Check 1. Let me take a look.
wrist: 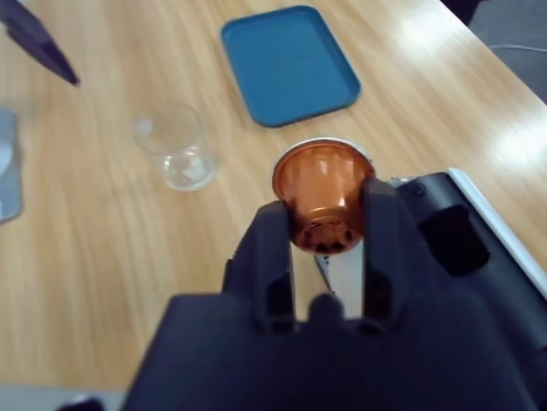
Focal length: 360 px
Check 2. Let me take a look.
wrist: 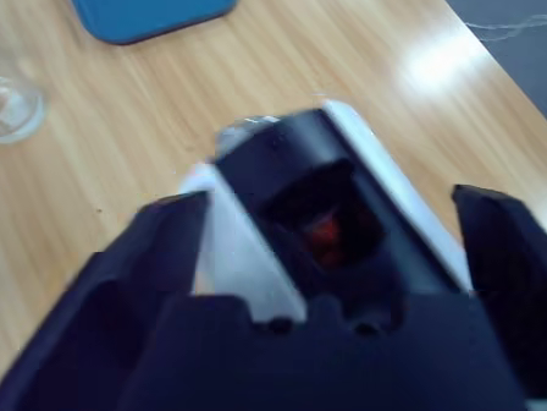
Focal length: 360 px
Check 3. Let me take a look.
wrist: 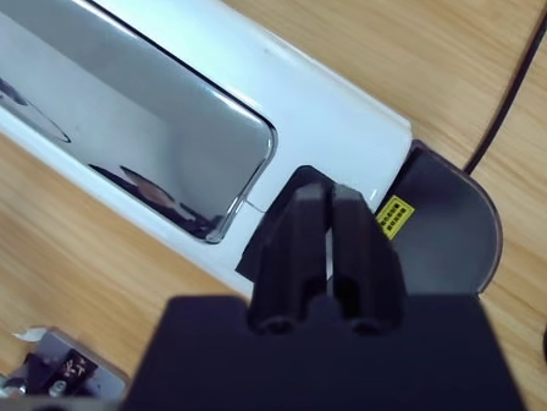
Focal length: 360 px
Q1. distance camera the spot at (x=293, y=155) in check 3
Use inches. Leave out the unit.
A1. 4.8

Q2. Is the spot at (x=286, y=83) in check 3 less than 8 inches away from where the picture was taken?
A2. Yep

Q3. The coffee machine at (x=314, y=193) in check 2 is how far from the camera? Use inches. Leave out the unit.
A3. 5.1

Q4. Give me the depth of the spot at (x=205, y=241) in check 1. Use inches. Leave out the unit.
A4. 17.2

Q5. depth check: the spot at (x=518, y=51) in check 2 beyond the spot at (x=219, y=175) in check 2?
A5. Yep

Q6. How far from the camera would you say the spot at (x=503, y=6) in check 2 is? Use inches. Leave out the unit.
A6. 56.8

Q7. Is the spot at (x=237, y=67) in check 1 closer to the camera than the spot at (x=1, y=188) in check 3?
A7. Nope

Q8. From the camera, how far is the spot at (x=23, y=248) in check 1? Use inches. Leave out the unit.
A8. 18.1

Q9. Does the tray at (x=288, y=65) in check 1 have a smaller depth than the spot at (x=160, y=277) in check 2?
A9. Nope

